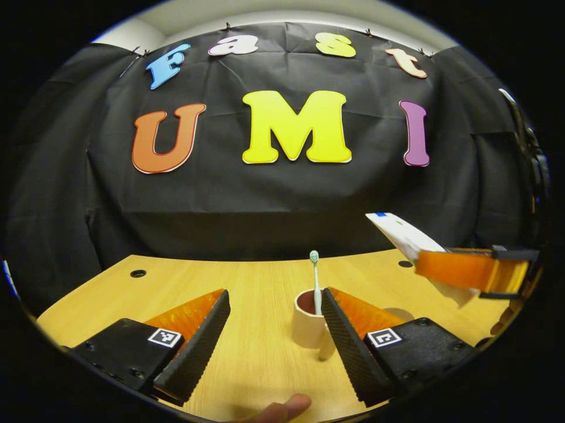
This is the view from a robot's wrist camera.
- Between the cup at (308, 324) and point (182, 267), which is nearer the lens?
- the cup at (308, 324)
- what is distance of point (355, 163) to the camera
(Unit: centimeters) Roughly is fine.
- 54 centimeters
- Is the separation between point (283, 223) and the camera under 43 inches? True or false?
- true
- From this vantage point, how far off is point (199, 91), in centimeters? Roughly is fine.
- 50 centimeters
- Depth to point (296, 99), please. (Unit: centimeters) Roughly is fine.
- 52 centimeters
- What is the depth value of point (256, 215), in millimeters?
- 531 millimeters
